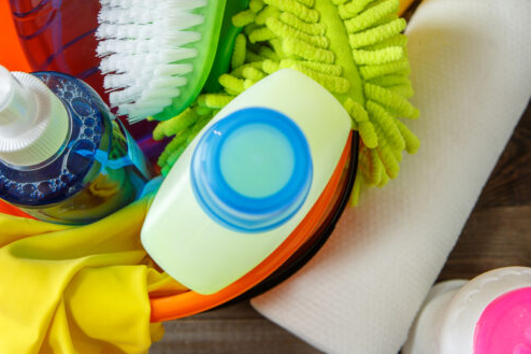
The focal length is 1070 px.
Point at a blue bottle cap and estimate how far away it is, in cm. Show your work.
Location: (252, 170)
Endpoints: (220, 224), (284, 115)
Apparent size = sqrt((284 - 220)^2 + (224 - 115)^2) = 126 px
Real size: about 5.3 cm
Distance from the camera = focal length * real size / apparent size = 1070 * 5.3 / 126 = 45.0 cm
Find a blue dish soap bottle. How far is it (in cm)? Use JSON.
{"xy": [49, 145], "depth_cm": 46.3}
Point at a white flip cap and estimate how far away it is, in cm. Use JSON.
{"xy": [13, 114], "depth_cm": 43.7}
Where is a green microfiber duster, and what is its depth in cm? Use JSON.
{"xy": [320, 45], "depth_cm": 52.7}
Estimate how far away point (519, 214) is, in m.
0.684
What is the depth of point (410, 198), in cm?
58.6
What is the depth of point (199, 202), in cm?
45.7
